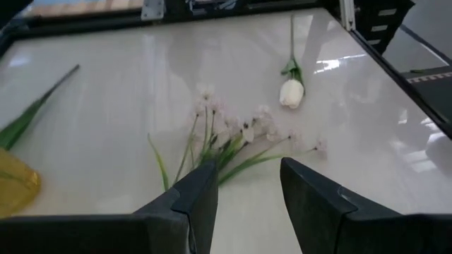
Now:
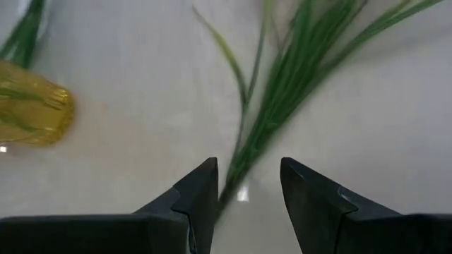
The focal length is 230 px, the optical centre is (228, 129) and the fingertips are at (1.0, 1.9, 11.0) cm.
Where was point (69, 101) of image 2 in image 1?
[38, 181]
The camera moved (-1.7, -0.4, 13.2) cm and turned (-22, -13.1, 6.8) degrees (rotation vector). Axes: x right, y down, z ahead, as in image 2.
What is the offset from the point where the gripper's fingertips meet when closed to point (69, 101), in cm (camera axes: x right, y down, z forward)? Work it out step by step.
Same point in image 1: (38, 181)
Lens distortion: small
Without the rotation = (38, 181) rotated by (22, 13.1, -6.8) degrees = (118, 106)
Shift in x = 118 − 69 = 49 px
Pixels from centre = 118 − 228 = -110 px
Depth = (focal length × move right − pixels from centre × move ahead) ÷ shift = (230 × (-1.7) − (-110) × 13.2) ÷ 49 = (-391 − (-1452)) ÷ 49 = 1061 ÷ 49 = 21.7 cm
Right of the camera ≈ -15.2 cm
Down from the camera ≈ -2.6 cm
From the fingertips = (right, down, depth) − fingertips = (-15.2, -2.6, 21.7) − (1.0, 1.9, 11.0) = (-16.2, -4.5, 10.7) cm
Would the fingertips close on that exact spot? no
